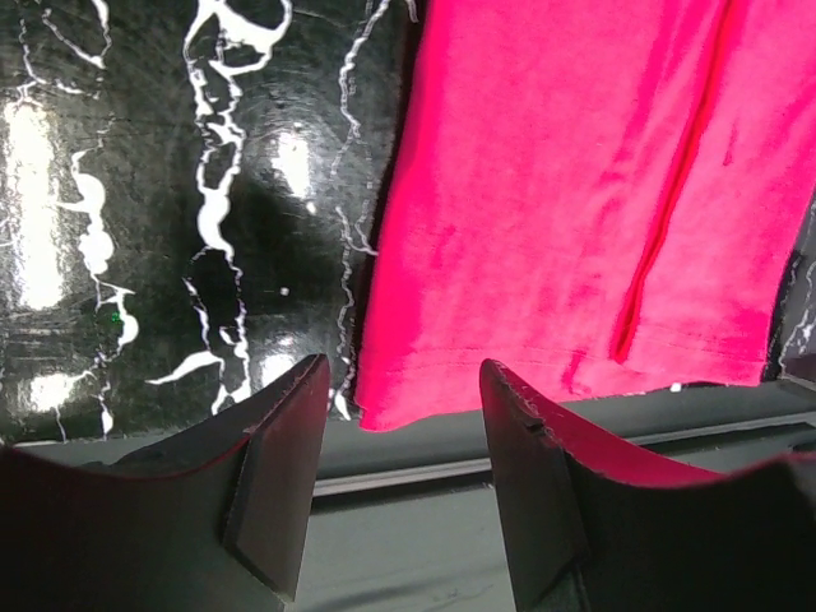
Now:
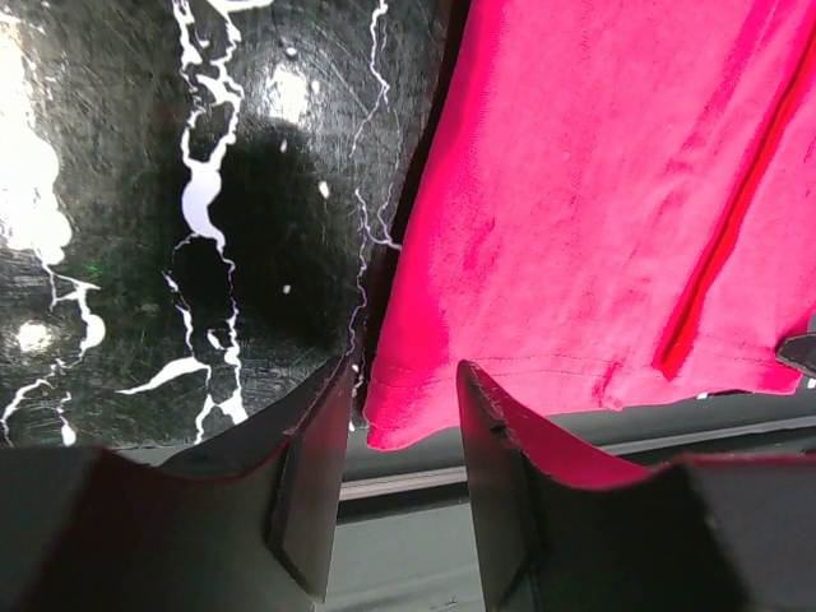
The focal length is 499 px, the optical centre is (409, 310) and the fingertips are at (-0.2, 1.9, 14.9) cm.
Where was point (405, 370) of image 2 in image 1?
[387, 357]
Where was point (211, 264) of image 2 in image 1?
[221, 271]
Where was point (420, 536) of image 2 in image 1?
[419, 526]
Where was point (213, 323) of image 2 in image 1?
[224, 321]
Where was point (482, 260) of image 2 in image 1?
[447, 261]
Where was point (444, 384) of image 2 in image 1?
[423, 370]
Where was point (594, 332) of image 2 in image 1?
[556, 323]
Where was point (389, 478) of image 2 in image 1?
[394, 472]
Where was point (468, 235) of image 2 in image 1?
[432, 239]
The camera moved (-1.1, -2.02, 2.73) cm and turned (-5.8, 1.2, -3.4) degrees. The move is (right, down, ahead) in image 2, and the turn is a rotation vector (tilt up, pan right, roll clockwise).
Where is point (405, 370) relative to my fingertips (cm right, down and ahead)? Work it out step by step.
Same point in image 1: (387, 357)
Lens distortion: small
With the camera's turn undone = (387, 357) rotated by (5.8, -1.2, 3.4) degrees = (375, 305)
Parallax in y = 305 − 370 = -65 px
Pixels from centre = 305 − 310 = -5 px
Depth = (focal length × move down − pixels from centre × move ahead) / parallax = (499 × (-2.02) − (-5) × 2.73) / (-65) = (-1007.98 − (-13.65)) / (-65) = -994.33 / (-65) = 15.3 cm
Right of the camera = (x − centre x) × depth / focal length = (405 − 409) × 15.3 / 499 = -0.1 cm
Down from the camera = (y − centre y) × depth / focal length = (370 − 310) × 15.3 / 499 = 1.8 cm
From the fingertips = (right, down, depth) − fingertips = (-0.1, 1.8, 15.3) − (-0.2, 1.9, 14.9) = (0.1, -0.1, 0.4) cm
Would the fingertips close on that exact spot? yes
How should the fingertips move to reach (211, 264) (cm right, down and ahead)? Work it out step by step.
Same point in image 1: (221, 271)
Lens distortion: small
With the camera's turn undone = (221, 271) rotated by (5.8, -1.2, 3.4) degrees = (210, 207)
Parallax in y = 207 − 264 = -57 px
Pixels from centre = 207 − 310 = -103 px
Depth = (focal length × move down − pixels from centre × move ahead) / parallax = (499 × (-2.02) − (-103) × 2.73) / (-57) = (-1007.98 − (-281.19)) / (-57) = -726.79 / (-57) = 12.8 cm
Right of the camera = (x − centre x) × depth / focal length = (211 − 409) × 12.8 / 499 = -5.1 cm
Down from the camera = (y − centre y) × depth / focal length = (264 − 310) × 12.8 / 499 = -1.2 cm
From the fingertips = (right, down, depth) − fingertips = (-5.1, -1.2, 12.8) − (-0.2, 1.9, 14.9) = (-4.9, -3.1, -2.1) cm
Would the fingertips close on that exact spot? no
